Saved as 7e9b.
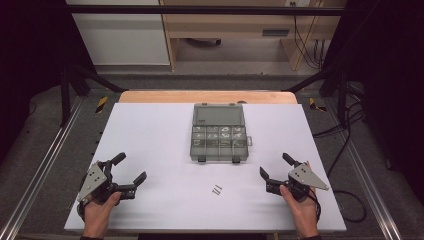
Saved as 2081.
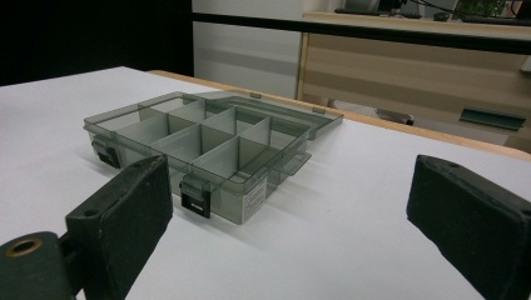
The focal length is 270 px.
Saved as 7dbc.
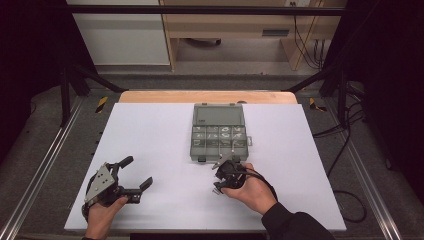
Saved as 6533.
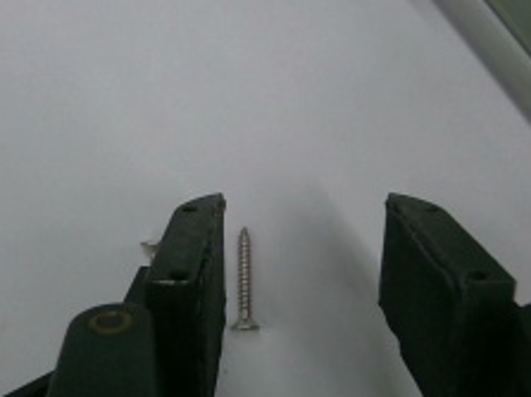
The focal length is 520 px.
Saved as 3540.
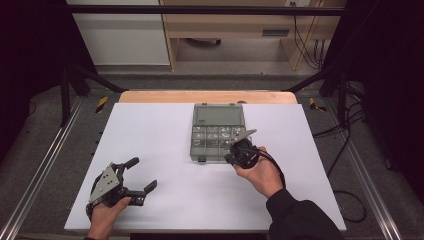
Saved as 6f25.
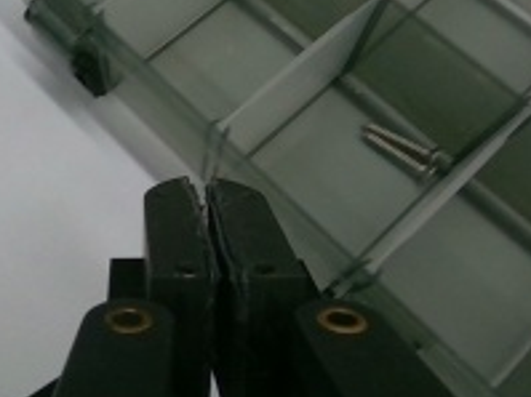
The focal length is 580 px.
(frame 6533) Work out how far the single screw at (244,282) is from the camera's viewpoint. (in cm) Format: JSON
{"estimate_cm": 12.3}
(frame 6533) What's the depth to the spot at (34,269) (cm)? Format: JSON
{"estimate_cm": 12.3}
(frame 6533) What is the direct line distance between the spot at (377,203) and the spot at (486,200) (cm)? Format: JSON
{"estimate_cm": 2.8}
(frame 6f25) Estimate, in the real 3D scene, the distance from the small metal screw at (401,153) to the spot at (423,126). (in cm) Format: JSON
{"estimate_cm": 1.1}
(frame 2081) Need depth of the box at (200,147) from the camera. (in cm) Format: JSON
{"estimate_cm": 28.7}
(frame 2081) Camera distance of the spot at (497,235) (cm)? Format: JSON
{"estimate_cm": 6.1}
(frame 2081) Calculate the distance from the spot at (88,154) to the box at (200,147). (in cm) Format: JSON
{"estimate_cm": 12.3}
